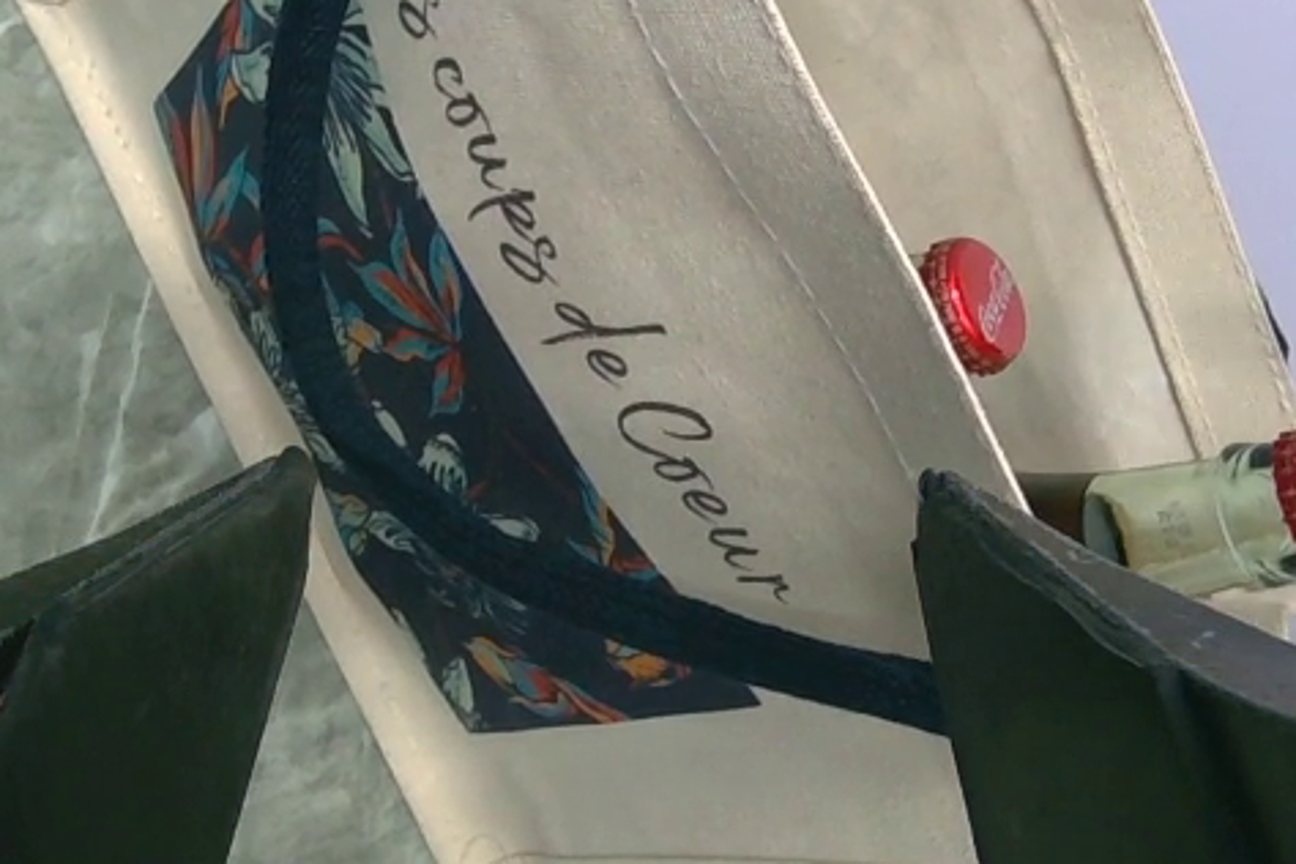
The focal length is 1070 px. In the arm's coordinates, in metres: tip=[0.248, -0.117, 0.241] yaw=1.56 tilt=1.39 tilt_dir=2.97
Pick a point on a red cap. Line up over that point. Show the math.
Red cap: pixel (969, 282)
Going straight down, the gripper lands at: (111, 678)
Error right in the picture ≈ 0.073 m
Error up in the picture ≈ 0.054 m
Picture right, in the arm's axes = (cos(yaw), sin(yaw)) = (cos(1.56), sin(1.56)) = (0.011, 1.000)
Picture up, in the arm's axes = (-sin(yaw), cos(yaw)) = (-1.000, 0.011)
Move = error right × picture right + error up × picture up = 0.073 × (0.011, 1.000) + 0.054 × (-1.000, 0.011) = (-0.053, 0.074) m
Goal = tip + move = (0.248, -0.117) + (-0.053, 0.074) = (0.195, -0.043) m
Length of the move = √((-0.053)² + 0.074²) = 0.091 m
Lined up before the move (within 0.02 m)? 0.091 ≥ 0.02, so no
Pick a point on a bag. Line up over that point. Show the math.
Bag: pixel (531, 209)
Going straight down, the gripper lands at: (111, 678)
Error right in the picture ≈ 0.010 m
Error up in the picture ≈ 0.071 m
Picture right, in the arm's axes = (cos(yaw), sin(yaw)) = (cos(1.56), sin(1.56)) = (0.011, 1.000)
Picture up, in the arm's axes = (-sin(yaw), cos(yaw)) = (-1.000, 0.011)
Move = error right × picture right + error up × picture up = 0.010 × (0.011, 1.000) + 0.071 × (-1.000, 0.011) = (-0.071, 0.011) m
Goal = tip + move = (0.248, -0.117) + (-0.071, 0.011) = (0.177, -0.106) m
Length of the move = √((-0.071)² + 0.011²) = 0.072 m
Lined up before the move (within 0.02 m)? 0.072 ≥ 0.02, so no
